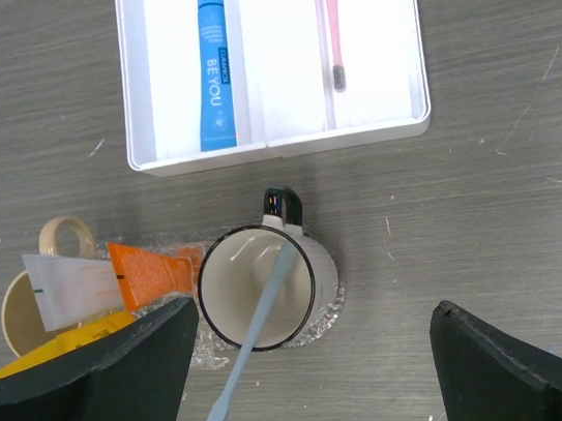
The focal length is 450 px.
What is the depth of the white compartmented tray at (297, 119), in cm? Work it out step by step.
Physical span ≈ 27.3 cm
Edge pixels: (123, 89), (423, 66)
Span in pixels = √((423 − 123)² + (89 − 66)²) = 301 px
Distance = focal length × physical span / span in pixels = 450 × 27.3 / 301 = 40.8 cm
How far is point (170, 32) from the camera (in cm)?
44.0
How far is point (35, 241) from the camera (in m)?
0.484
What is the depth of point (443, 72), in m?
0.382
